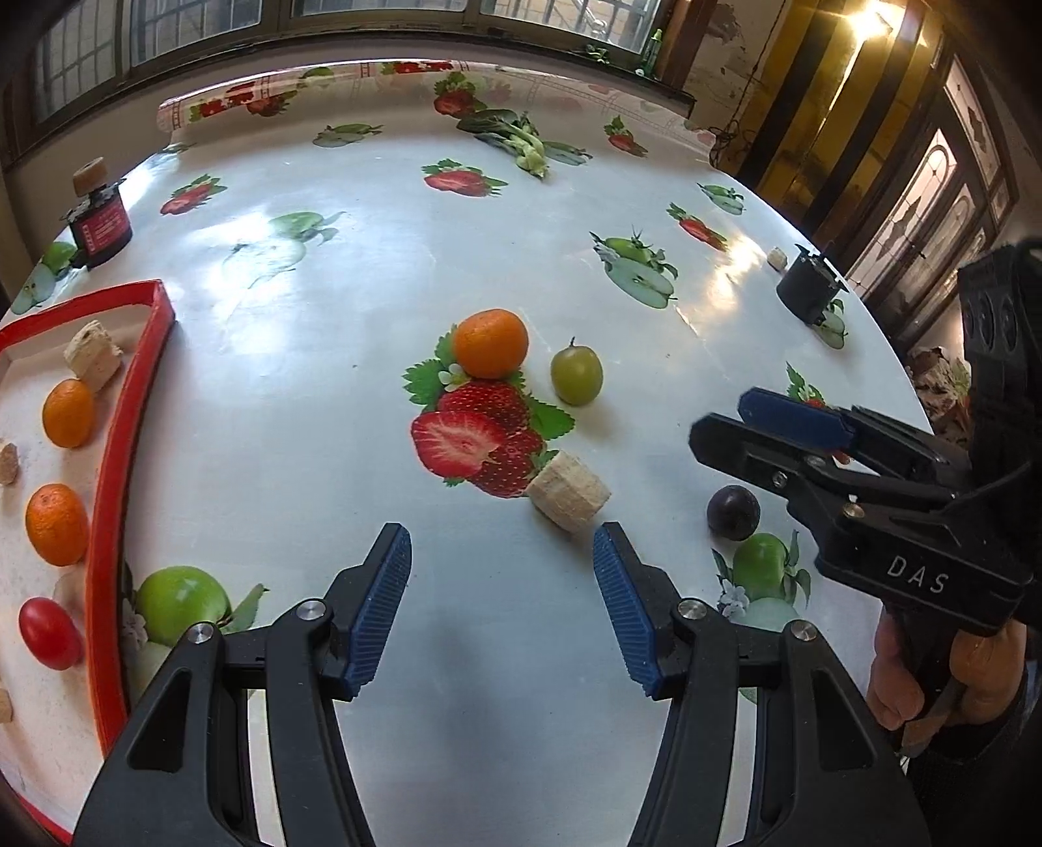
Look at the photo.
Measured from the camera's view, what's the offset of the green fruit at pixel (576,374) from the small black pot at pixel (807,288) in left/right, up/down and forward/back? Give it in inches.
Answer: 10.8 inches left, 4.6 inches down and 4.6 inches back.
With the gripper camera view in mind, would the green fruit at pixel (576,374) be wider than 3 inches?
Answer: No.
Someone wants to drag the beige chunk to the small black pot at pixel (807,288). Do they drag it right or left in the picture?
Answer: Right.
Does the width of the beige chunk exceed 2.3 inches?
Answer: No.
Toward the small black pot at pixel (807,288): does the beige chunk go closer to the camera or farther from the camera?
Answer: Farther.
When the small black pot at pixel (807,288) is moved to the beige chunk, is the motion up or down in the image?
Answer: Down.
